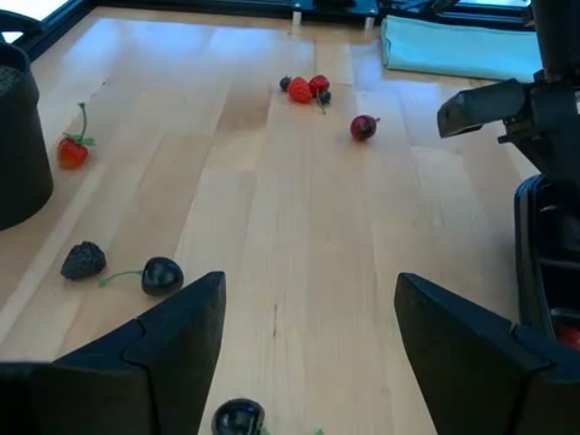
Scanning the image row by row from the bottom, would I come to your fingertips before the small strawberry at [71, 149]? Yes.
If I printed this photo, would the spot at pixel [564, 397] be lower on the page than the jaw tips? Yes.
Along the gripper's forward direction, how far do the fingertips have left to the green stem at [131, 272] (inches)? The green stem at [131, 272]: 5 in.
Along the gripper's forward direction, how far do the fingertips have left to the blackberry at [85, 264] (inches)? The blackberry at [85, 264]: 5 in.
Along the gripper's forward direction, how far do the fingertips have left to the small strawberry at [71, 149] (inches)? The small strawberry at [71, 149]: 9 in.
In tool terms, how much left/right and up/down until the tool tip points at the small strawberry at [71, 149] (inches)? Slide 7 in to the left and 0 in up.
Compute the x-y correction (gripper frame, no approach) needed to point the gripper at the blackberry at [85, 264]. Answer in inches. To center the blackberry at [85, 264] on the tool axis, the gripper moves 5 in to the left and 2 in down.
